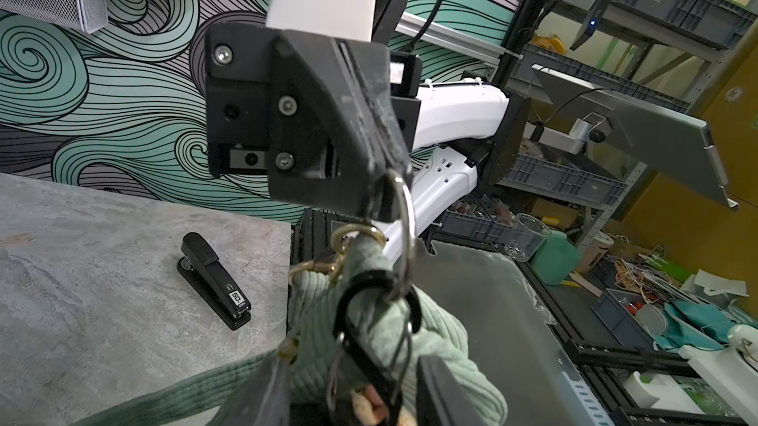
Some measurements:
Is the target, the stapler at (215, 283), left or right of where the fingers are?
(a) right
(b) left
b
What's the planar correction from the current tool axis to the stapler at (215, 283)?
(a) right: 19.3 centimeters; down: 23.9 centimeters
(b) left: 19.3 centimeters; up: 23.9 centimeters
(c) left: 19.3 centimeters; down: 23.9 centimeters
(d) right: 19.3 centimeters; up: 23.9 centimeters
c
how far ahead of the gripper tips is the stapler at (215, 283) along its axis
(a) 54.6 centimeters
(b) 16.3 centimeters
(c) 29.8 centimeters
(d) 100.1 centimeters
c
